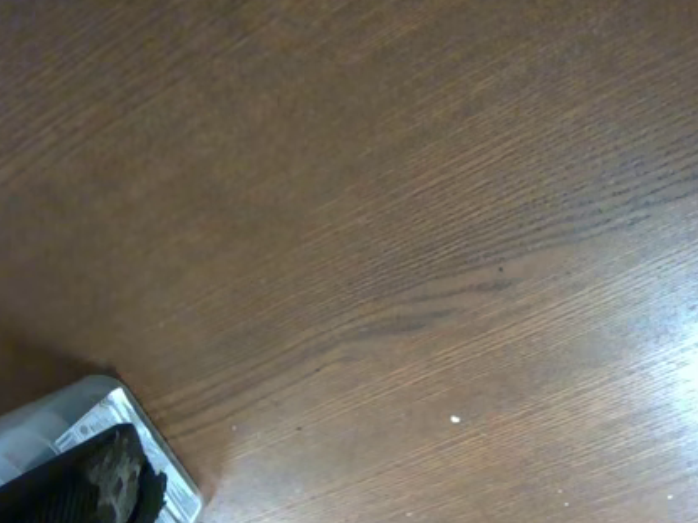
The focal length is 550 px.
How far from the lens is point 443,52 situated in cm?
25.2

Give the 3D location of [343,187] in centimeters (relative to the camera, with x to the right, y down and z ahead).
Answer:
(-0.2, -3.8, 28.0)

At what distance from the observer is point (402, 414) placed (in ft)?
1.023

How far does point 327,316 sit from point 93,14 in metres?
0.191

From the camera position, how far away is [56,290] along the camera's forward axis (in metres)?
0.329

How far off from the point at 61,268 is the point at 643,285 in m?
0.317

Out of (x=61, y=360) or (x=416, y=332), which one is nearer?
(x=416, y=332)

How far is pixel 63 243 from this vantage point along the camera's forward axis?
0.319 meters

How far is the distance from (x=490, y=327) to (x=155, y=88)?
21.1 cm

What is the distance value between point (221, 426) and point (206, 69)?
202 mm

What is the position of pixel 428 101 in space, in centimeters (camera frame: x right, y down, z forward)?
(3.9, -7.7, 26.0)

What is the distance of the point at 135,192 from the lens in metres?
0.302

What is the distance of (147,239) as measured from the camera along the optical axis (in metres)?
0.309

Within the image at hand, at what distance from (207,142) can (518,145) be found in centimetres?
15.7

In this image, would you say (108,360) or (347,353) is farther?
(108,360)

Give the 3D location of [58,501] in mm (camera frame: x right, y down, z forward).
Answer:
(-37, 31, 75)

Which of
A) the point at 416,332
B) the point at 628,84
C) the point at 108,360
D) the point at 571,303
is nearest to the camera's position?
the point at 628,84

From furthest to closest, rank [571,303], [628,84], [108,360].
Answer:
[108,360], [571,303], [628,84]

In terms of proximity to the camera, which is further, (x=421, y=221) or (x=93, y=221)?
(x=93, y=221)

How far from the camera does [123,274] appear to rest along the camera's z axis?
0.319 m

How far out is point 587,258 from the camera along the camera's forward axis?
0.266m

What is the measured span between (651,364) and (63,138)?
334 mm

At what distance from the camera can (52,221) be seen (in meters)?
0.317
